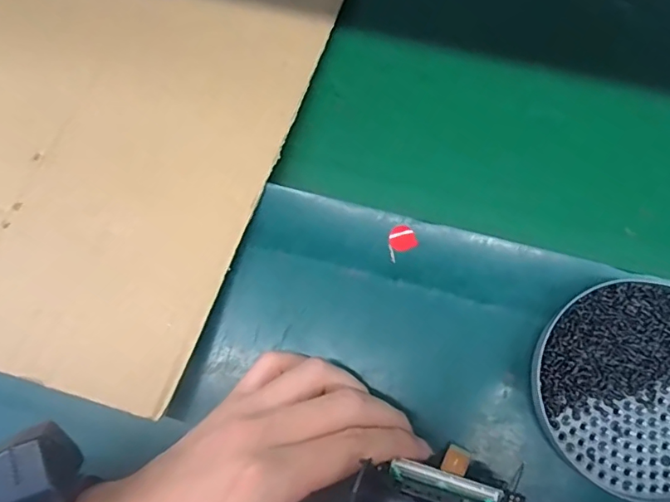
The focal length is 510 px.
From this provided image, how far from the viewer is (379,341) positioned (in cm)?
30.5

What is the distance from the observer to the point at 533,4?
36.3 centimetres

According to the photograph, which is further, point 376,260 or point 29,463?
point 376,260

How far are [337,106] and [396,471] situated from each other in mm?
238

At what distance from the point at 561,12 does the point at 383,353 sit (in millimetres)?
283

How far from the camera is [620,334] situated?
261 mm

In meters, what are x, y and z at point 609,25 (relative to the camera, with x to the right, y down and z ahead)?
(0.204, -0.166, 0.349)

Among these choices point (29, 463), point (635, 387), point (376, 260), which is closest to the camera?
point (29, 463)

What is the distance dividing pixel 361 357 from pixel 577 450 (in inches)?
5.09

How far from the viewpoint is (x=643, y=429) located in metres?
0.256

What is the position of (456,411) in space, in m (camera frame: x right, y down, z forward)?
(0.072, 0.093, 0.289)

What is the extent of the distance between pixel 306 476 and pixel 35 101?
32.8 centimetres

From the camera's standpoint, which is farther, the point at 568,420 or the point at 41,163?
the point at 41,163

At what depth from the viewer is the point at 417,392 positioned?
0.969 ft

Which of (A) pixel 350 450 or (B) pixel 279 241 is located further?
(B) pixel 279 241

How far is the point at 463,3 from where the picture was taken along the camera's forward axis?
370mm

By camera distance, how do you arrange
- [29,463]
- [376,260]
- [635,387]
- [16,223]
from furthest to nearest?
[16,223], [376,260], [635,387], [29,463]

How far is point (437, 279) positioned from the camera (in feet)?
1.004

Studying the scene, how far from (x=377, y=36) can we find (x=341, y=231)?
0.516 ft

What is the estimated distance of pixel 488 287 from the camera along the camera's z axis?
299mm

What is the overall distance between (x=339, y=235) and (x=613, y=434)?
0.633ft

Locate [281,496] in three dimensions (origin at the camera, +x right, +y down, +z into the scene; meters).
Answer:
(-0.021, 0.105, 0.224)

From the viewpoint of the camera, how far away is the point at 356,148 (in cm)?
35.4
